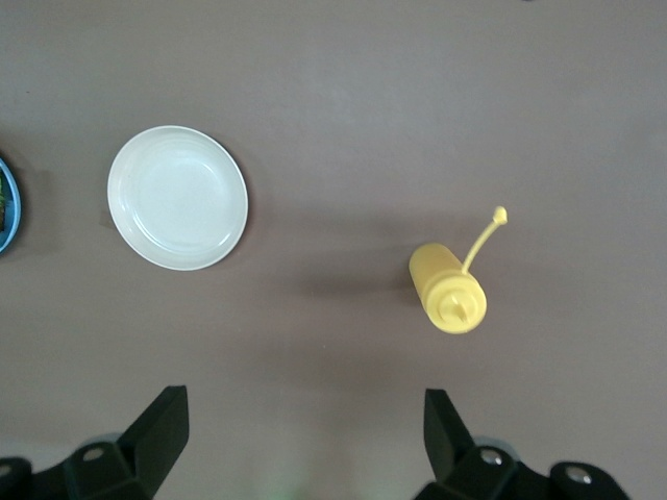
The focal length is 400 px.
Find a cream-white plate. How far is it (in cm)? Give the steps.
Position in the image: (177, 193)
Opposite edges: (177, 126), (177, 269)
Apparent span = 269 - 126 = 143 px
Actual span ≈ 19.8 cm
Depth = focal length × actual span / apparent span = 400 × 19.8 / 143 = 55.4 cm
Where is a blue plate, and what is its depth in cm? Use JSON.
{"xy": [10, 190], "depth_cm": 58.5}
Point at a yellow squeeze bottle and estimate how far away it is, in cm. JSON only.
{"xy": [452, 297], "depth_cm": 40.8}
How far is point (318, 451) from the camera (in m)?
0.661
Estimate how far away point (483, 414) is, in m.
0.624
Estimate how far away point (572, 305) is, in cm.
57.4
